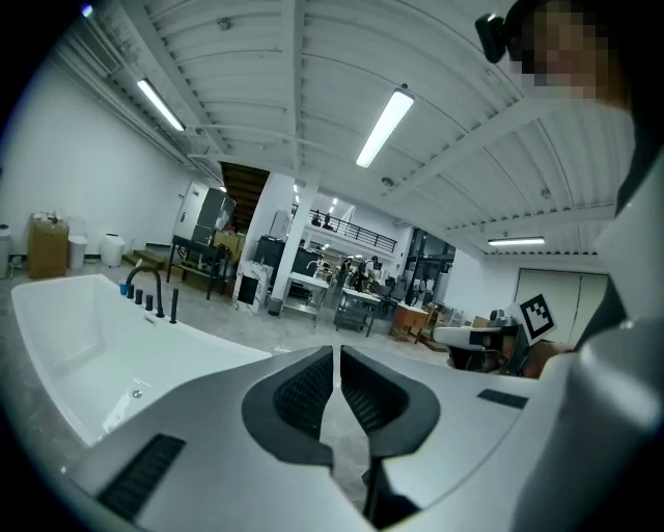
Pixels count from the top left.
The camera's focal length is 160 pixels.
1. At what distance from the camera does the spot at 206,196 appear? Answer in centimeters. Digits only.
272.9
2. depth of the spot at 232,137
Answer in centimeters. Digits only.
220.2
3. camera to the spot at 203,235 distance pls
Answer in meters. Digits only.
2.734
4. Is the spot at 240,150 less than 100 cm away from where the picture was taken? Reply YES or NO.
NO
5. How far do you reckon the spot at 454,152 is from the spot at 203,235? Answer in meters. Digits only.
4.466
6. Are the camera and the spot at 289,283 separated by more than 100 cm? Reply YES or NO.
YES
